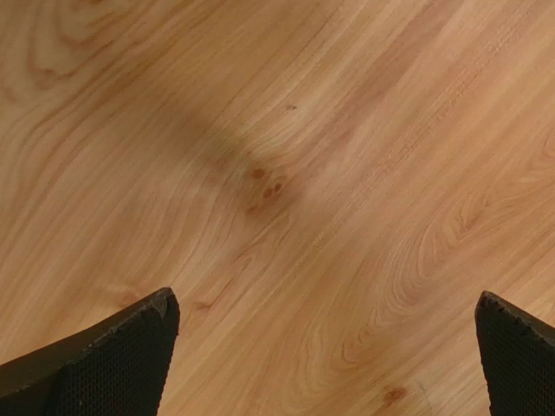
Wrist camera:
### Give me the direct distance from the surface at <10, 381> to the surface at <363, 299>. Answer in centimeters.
21.7 cm

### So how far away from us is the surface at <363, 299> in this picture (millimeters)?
281 mm

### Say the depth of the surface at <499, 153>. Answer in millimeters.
250 mm

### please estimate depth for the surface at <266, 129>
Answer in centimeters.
23.1 cm

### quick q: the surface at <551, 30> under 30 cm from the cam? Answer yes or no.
yes

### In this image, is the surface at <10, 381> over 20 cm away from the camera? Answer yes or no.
no

